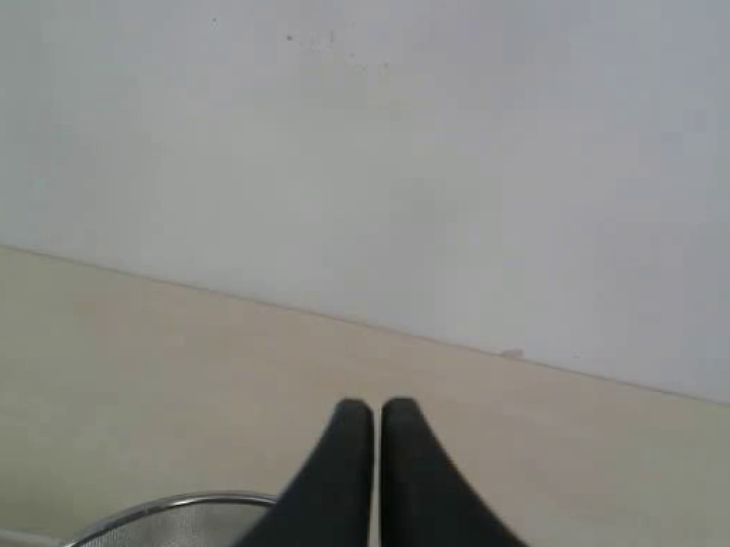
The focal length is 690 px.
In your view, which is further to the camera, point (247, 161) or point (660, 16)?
point (247, 161)

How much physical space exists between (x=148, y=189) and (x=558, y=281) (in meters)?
0.422

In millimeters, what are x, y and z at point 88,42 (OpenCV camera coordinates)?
(-262, -219, 669)

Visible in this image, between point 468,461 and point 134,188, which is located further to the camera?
point 134,188

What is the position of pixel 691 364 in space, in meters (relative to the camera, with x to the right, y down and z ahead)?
(0.275, 0.077, 0.583)

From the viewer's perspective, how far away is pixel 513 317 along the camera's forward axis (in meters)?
0.629

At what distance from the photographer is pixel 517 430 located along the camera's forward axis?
22.56 inches

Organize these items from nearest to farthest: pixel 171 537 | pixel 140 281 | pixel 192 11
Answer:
1. pixel 171 537
2. pixel 192 11
3. pixel 140 281

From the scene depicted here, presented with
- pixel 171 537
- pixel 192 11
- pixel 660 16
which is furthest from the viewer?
pixel 192 11

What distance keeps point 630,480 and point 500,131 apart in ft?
0.931

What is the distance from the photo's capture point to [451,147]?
574mm

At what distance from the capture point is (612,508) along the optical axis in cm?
49.4

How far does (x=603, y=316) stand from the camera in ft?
1.947

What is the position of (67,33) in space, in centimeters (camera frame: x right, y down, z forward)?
(-28.3, -23.0, 67.4)

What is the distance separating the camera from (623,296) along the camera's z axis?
0.578 meters

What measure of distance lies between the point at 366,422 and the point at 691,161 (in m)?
0.474

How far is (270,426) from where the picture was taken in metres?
0.589

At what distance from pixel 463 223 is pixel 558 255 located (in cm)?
8.5

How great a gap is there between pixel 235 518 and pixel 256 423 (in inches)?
8.50

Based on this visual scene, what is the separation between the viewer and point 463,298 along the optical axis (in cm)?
64.0

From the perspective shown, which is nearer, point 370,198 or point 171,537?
point 171,537

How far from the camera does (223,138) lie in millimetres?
661

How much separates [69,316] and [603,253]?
1.821 ft
